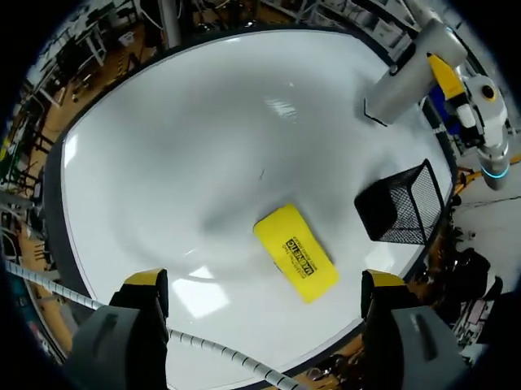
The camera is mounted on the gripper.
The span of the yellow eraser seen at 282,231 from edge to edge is 5 centimetres.
